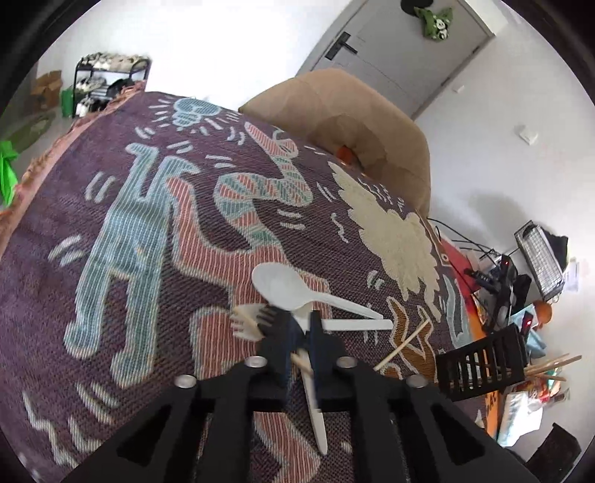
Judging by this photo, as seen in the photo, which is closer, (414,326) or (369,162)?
(414,326)

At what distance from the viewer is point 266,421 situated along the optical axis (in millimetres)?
127

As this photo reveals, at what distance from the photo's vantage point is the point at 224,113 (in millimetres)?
307

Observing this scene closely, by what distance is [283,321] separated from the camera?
0.102m

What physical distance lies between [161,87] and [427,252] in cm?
184.6

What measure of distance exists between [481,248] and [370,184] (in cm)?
72.7

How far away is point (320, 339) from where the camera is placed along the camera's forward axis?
3.81 inches

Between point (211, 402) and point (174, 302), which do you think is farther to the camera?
point (174, 302)

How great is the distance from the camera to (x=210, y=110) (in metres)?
0.293

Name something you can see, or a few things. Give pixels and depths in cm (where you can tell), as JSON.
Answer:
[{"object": "white handle", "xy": [316, 415]}, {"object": "loose chopstick", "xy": [402, 345], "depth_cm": 22.7}, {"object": "black fork", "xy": [266, 316], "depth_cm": 16.7}, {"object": "cream fork", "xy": [244, 323], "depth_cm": 15.9}, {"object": "patterned cloth", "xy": [148, 222], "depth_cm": 15.6}]

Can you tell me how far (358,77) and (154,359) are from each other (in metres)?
1.669

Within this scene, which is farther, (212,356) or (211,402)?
(212,356)

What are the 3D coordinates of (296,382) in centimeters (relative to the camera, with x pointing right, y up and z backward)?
(-0.2, -9.3, -15.3)

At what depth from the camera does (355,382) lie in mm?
68

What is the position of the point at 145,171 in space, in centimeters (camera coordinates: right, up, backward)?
(-15.2, 8.6, -17.7)

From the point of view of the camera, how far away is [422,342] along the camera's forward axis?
0.254 metres

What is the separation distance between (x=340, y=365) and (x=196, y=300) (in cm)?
11.4

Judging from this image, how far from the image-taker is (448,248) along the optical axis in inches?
20.87
